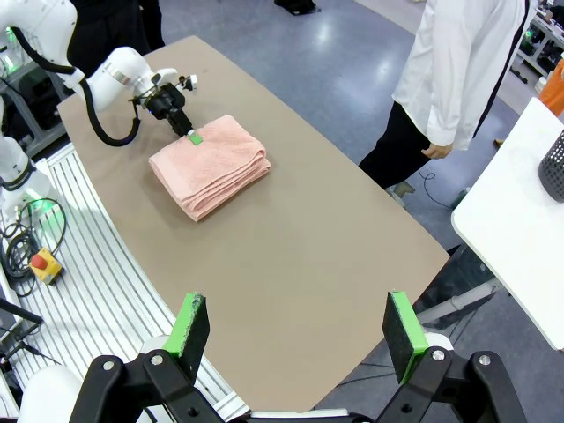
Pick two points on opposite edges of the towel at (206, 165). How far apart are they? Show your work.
Real size: about 24.4 cm
Edges: (168, 192), (251, 135)
Apparent size = sqrt((251 - 168)^2 + (192 - 135)^2) = 101 px
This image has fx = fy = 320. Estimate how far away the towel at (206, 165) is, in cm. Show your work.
Distance = focal length * real size / apparent size = 320 * 24.4 / 101 = 77.3 cm
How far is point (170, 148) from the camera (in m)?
0.748
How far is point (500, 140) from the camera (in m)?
2.261
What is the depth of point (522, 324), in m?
1.569
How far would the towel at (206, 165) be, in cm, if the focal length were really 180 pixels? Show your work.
Distance = focal length * real size / apparent size = 180 * 24.4 / 101 = 43.5 cm
